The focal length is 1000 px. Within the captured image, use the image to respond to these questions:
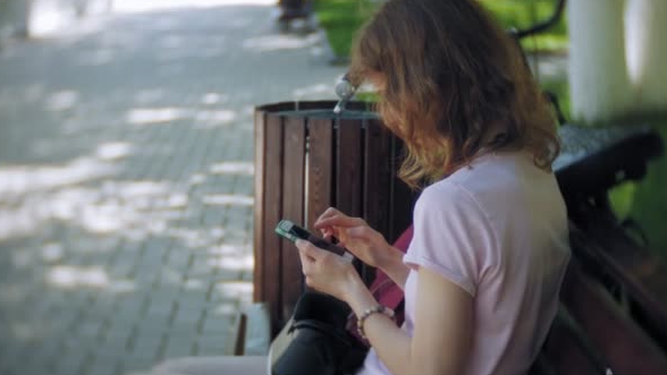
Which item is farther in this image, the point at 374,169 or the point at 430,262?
the point at 374,169

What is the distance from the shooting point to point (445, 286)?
1.84 m

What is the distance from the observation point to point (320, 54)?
12.9 meters

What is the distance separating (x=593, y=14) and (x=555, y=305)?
483 centimetres

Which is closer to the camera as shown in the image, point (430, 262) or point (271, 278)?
point (430, 262)

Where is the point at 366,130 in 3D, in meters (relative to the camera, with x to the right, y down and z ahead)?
(0.11, -0.18, 3.16)

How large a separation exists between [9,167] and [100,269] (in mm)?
2715

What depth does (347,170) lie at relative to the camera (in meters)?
3.19

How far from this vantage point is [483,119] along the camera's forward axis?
1981 mm

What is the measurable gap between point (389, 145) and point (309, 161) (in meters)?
0.26

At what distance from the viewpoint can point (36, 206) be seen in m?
6.76

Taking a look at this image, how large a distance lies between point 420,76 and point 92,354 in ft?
9.79

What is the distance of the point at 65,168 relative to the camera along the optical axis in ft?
25.3

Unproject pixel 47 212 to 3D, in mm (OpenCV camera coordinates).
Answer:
(-1896, 165, 6617)

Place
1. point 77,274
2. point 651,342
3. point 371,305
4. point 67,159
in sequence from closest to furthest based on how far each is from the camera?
1. point 651,342
2. point 371,305
3. point 77,274
4. point 67,159

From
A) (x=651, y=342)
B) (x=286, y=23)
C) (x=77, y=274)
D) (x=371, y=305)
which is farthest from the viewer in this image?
(x=286, y=23)

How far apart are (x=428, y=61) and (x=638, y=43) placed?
4.98 meters

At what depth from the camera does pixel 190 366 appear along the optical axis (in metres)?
2.51

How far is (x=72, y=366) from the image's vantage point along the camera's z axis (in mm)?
4375

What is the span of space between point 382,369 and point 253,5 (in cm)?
1675

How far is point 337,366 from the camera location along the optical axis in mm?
2229

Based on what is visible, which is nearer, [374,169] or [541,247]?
[541,247]

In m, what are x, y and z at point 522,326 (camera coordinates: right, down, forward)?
(0.38, 0.28, 1.99)
